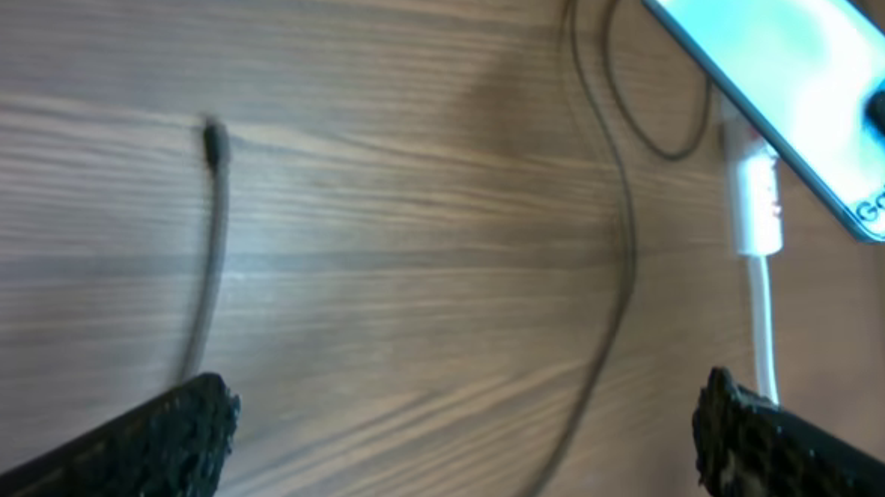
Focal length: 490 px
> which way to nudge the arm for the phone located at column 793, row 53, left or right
My answer: right.
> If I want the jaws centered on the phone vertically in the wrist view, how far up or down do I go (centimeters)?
About 5 cm up.
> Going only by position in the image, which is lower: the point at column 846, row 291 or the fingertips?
The fingertips are lower in the image.
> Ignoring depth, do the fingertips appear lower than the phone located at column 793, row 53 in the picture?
Yes.
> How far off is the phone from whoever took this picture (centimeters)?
About 22 cm from the camera.
